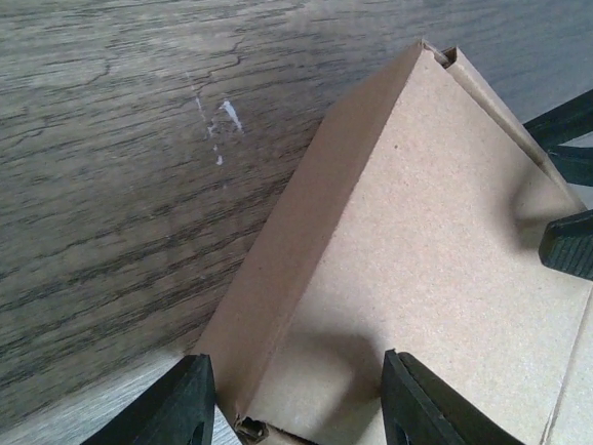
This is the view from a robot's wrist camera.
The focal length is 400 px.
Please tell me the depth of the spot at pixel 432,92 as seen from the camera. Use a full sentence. The spot at pixel 432,92 lies at roughly 4.3 in from the camera.
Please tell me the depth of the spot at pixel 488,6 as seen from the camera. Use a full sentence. The spot at pixel 488,6 lies at roughly 8.5 in from the camera.
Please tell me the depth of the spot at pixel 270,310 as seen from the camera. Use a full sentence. The spot at pixel 270,310 lies at roughly 3.8 in from the camera.
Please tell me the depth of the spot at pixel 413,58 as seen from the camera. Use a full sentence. The spot at pixel 413,58 lies at roughly 4.3 in from the camera.
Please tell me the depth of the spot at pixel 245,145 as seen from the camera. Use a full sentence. The spot at pixel 245,145 lies at roughly 5.8 in from the camera.
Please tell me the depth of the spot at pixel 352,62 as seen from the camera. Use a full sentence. The spot at pixel 352,62 lies at roughly 6.8 in from the camera.
